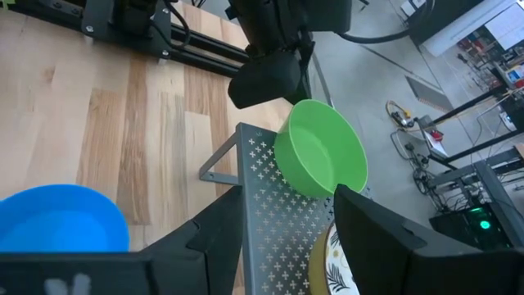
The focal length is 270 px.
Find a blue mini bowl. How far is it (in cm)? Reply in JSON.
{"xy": [59, 217], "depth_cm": 27.6}
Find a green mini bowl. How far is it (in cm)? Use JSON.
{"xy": [321, 160], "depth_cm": 33.3}
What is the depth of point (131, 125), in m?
0.368
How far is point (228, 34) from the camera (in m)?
0.579
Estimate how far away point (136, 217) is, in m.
0.319
